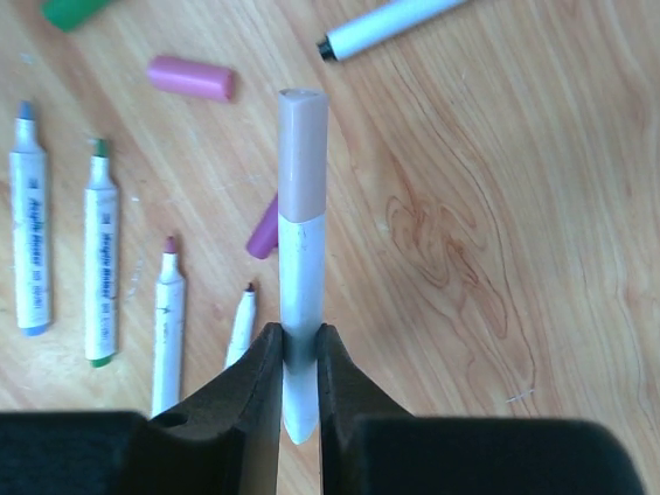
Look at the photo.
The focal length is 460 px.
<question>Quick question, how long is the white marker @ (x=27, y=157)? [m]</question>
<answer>0.111</answer>
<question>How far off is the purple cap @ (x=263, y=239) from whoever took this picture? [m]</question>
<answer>0.192</answer>
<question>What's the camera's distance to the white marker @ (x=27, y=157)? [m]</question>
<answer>0.191</answer>
